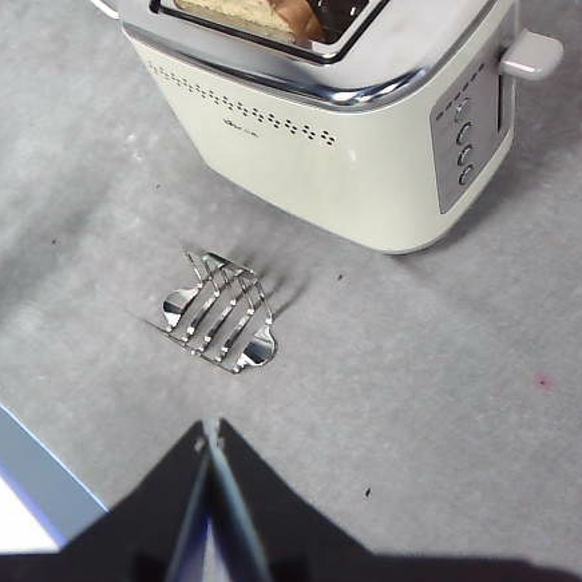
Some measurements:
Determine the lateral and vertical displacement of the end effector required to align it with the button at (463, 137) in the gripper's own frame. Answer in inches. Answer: 6.0 in to the right, then 1.7 in up
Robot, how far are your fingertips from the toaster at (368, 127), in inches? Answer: Around 10.1 in
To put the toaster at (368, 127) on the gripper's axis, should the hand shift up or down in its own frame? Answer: Up
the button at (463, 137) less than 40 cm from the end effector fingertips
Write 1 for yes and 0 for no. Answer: 1
